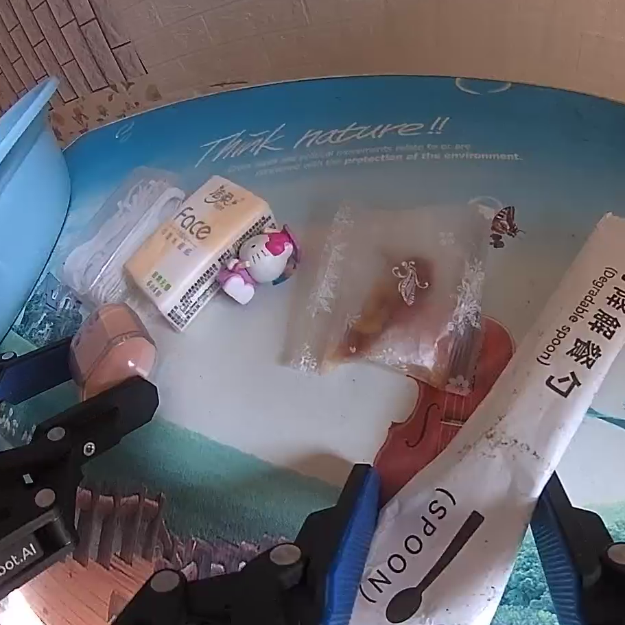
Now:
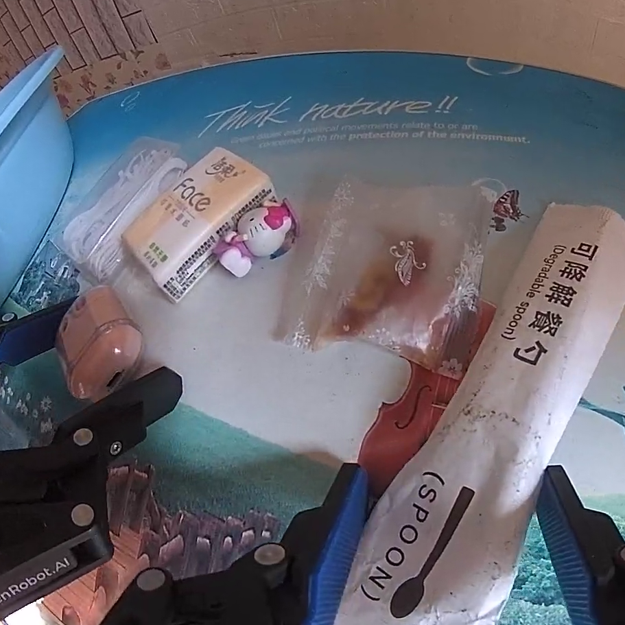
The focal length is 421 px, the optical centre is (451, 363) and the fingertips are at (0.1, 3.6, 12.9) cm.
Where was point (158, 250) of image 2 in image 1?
[161, 279]
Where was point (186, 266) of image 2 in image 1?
[190, 294]
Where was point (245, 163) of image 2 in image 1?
[244, 191]
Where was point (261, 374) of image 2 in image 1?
[269, 400]
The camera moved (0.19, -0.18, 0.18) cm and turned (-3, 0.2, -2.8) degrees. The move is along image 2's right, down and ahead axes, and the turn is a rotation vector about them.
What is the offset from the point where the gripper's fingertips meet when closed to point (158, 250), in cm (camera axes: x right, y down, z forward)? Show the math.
In image 1: (161, 279)
Lens distortion: too large to triangulate
Estimated depth ~ 14.8 cm
Right of the camera ~ -13.0 cm
Down from the camera ~ -5.0 cm
From the fingertips = (right, down, depth) - fingertips = (-13.0, -5.0, 14.8) - (0.1, 3.6, 12.9) = (-13.1, -8.6, 1.9) cm
Would closing now pinch that exact spot? no
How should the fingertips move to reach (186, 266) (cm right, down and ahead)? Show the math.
In image 1: (190, 294)
Lens distortion: too large to triangulate
Estimated depth ~ 15.2 cm
Right of the camera ~ -11.4 cm
Down from the camera ~ -4.2 cm
From the fingertips = (right, down, depth) - fingertips = (-11.4, -4.2, 15.2) - (0.1, 3.6, 12.9) = (-11.5, -7.8, 2.3) cm
Would closing now pinch that exact spot? no
